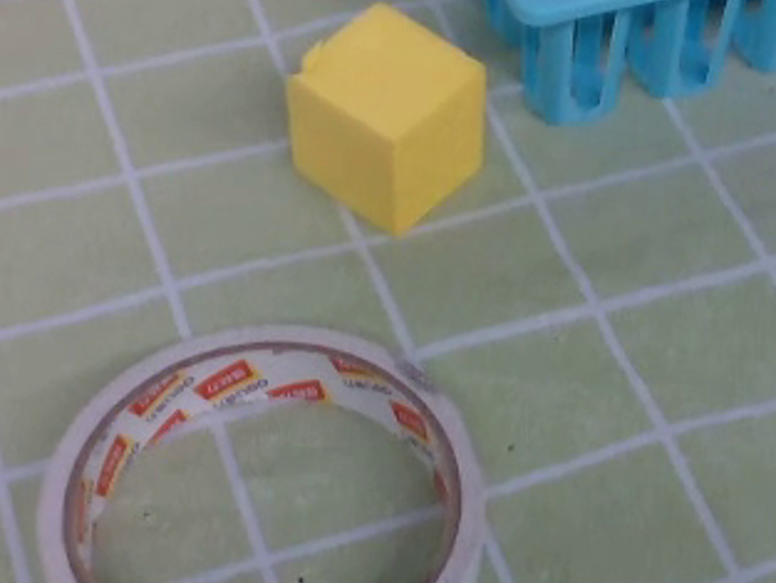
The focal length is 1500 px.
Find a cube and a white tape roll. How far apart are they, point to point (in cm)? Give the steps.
Cube: pixel (383, 100), depth ~ 39.6 cm
White tape roll: pixel (239, 368), depth ~ 37.0 cm
Difference across the image ~ 7.8 cm
Depth difference = 39.6 - 37.0 = 2.6 cm
Straight-line distance = sqrt(difference across the image**2 + depth difference**2) = sqrt(7.8**2 + 2.6**2) = 8.2 cm
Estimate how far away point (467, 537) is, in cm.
33.8
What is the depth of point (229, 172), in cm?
43.0
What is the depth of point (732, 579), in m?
0.36
